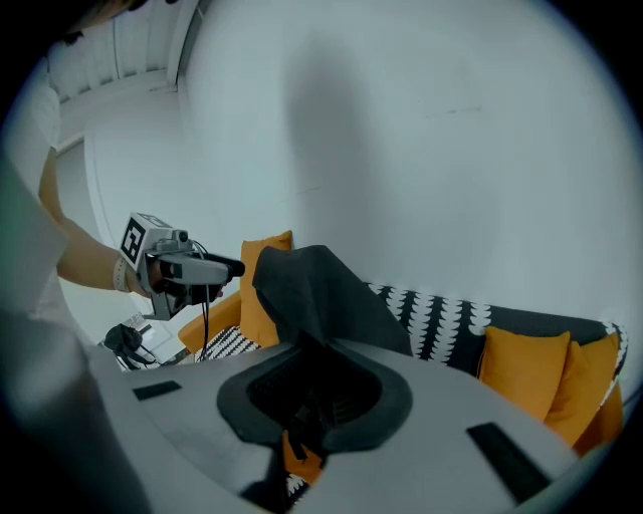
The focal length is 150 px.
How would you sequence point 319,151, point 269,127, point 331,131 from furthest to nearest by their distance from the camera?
point 269,127 → point 319,151 → point 331,131

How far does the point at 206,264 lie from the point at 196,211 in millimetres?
1311

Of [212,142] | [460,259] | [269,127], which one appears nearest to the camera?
[460,259]

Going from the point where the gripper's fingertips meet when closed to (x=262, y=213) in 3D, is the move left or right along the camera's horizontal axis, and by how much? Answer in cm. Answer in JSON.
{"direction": "left", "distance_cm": 25.3}

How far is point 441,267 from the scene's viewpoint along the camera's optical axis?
0.914ft

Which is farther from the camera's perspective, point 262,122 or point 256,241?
point 256,241

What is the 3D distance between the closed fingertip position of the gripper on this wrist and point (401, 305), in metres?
0.32

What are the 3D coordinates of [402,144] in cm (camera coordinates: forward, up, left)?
(22.8, 21.7, -15.2)

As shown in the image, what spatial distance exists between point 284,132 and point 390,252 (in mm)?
471

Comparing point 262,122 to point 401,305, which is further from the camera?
point 262,122

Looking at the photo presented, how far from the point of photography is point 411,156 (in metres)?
0.23

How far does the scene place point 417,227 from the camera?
283 mm

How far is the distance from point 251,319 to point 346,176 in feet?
2.22

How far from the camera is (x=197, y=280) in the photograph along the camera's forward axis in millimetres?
165

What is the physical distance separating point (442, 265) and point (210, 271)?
416 mm

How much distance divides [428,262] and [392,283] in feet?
0.37

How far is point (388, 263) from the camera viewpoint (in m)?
0.37

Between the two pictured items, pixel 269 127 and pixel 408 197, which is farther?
pixel 269 127

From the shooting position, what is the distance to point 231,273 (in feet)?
0.62

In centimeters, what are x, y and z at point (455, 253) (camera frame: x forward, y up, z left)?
(24.7, 1.0, -26.7)

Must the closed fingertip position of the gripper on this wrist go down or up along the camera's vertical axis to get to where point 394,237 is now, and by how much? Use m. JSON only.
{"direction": "up", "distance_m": 0.102}

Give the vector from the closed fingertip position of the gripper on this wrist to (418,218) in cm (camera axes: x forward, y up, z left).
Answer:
(16.8, 13.5, -20.3)

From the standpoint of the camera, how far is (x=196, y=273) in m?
0.16

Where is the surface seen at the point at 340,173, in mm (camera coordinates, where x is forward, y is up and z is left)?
(345, 211, -44)

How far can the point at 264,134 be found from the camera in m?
0.43

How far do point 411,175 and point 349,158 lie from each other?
0.15m

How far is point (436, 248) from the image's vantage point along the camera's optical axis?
0.27 meters
